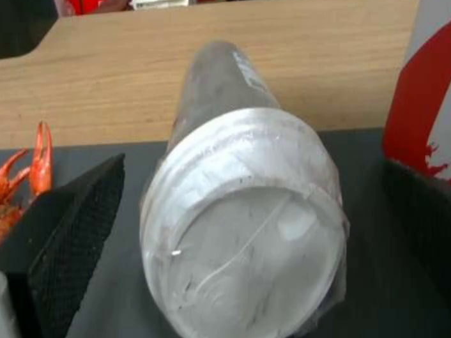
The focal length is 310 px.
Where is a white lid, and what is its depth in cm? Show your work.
Location: (243, 219)
Opposite edges: (143, 251), (342, 212)
Apparent span = √((342 − 143)² + (251 − 212)²) = 203 px
True span ≈ 7.7 cm
Distance = focal length × true span ÷ apparent span = 310 × 7.7 ÷ 203 = 11.8 cm
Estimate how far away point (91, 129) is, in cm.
28.4
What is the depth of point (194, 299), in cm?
12.3
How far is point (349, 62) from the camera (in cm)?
31.5
